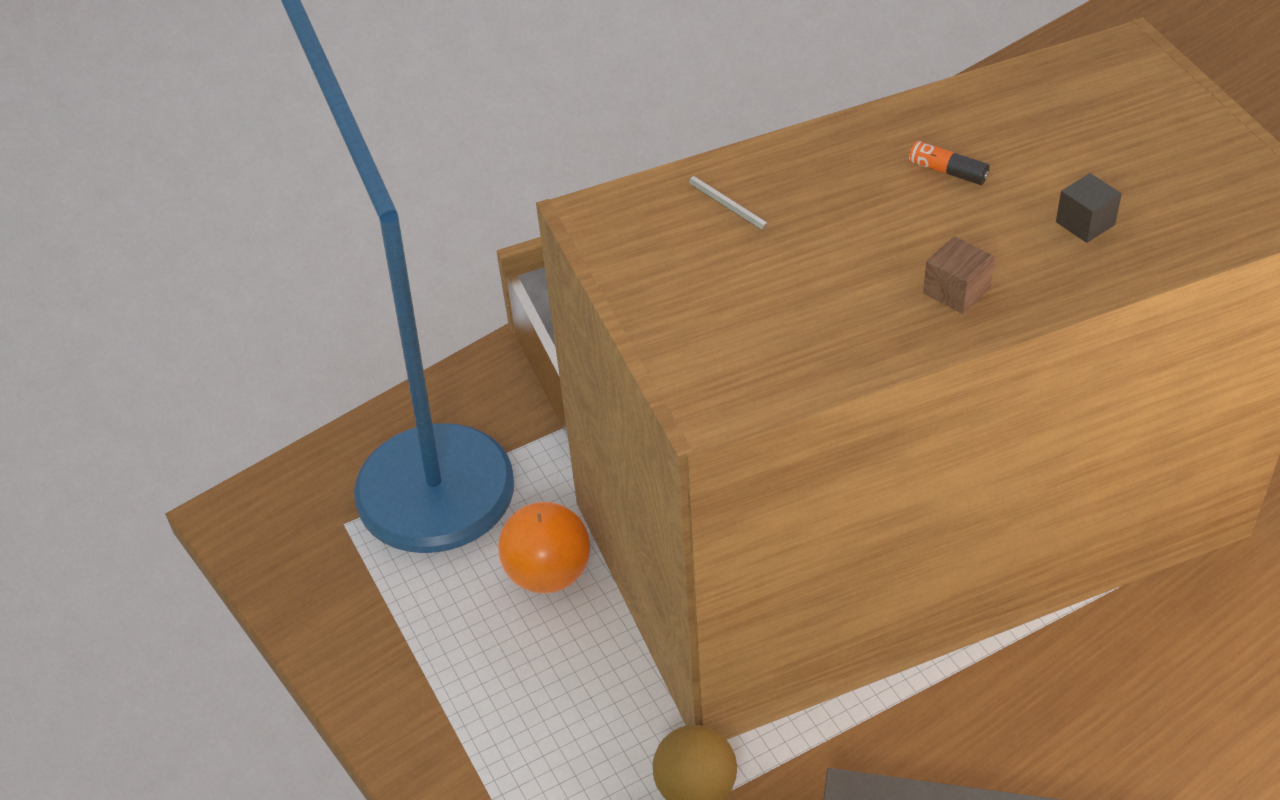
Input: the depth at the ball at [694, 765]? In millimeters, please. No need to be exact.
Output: 1072 mm
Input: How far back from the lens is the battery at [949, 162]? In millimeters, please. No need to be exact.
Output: 1051 mm
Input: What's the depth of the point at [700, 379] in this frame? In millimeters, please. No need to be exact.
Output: 952 mm
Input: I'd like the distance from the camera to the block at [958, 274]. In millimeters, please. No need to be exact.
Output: 957 mm
